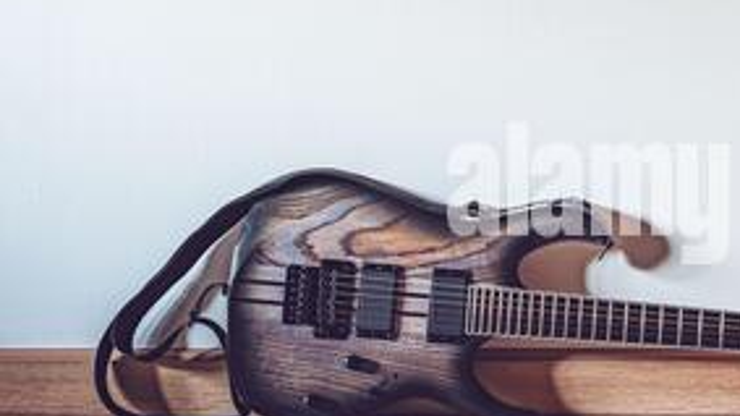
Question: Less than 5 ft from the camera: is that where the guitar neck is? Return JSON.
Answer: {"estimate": false}

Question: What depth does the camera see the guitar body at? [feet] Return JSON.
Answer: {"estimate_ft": 7.2}

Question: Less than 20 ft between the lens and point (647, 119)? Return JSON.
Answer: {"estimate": true}

